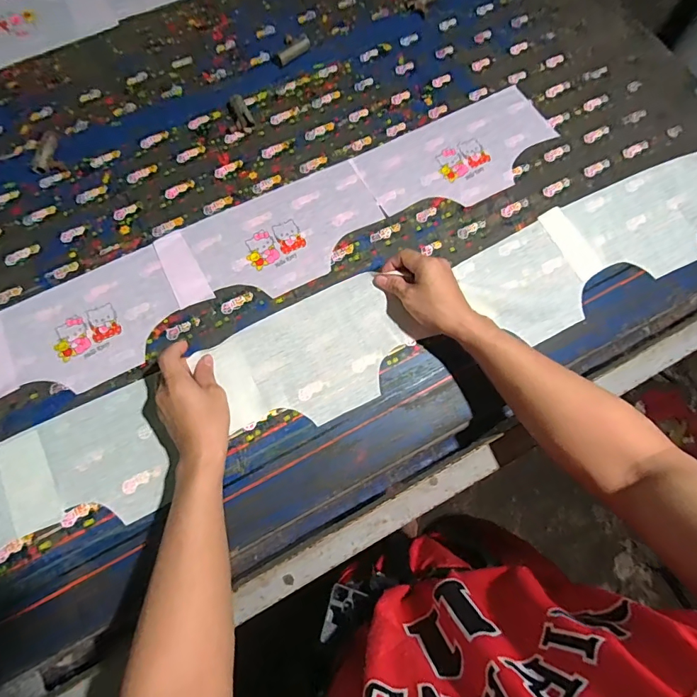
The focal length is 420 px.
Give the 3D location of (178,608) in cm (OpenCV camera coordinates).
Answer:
(-14.5, 22.1, 35.6)

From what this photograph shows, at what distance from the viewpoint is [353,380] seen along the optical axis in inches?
20.95

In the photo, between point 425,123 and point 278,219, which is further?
point 425,123

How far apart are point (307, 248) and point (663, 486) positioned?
1.529 feet

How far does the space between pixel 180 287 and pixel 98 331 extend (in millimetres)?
117

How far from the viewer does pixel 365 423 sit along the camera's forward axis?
20.52 inches

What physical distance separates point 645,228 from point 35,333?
0.848 m

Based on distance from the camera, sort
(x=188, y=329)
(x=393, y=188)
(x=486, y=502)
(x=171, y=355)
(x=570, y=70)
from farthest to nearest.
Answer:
1. (x=486, y=502)
2. (x=570, y=70)
3. (x=393, y=188)
4. (x=188, y=329)
5. (x=171, y=355)

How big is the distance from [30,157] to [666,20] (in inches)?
61.35

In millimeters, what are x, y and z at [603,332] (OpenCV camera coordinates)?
(343, -21, 565)

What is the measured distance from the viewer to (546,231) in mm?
598

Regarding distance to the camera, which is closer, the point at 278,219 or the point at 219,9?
the point at 278,219

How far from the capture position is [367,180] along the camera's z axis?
2.027 ft

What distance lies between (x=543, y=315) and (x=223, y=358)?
0.422m

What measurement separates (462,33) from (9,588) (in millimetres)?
1008

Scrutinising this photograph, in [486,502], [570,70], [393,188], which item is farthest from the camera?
[486,502]

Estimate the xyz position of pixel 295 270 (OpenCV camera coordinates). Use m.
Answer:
(-0.072, -0.105, 0.565)

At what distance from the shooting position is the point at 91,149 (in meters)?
0.632

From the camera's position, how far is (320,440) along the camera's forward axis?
1.670ft

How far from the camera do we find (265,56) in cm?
68.5

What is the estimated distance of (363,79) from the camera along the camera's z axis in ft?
2.219

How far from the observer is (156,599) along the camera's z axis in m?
0.362

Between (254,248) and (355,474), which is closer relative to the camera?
(355,474)
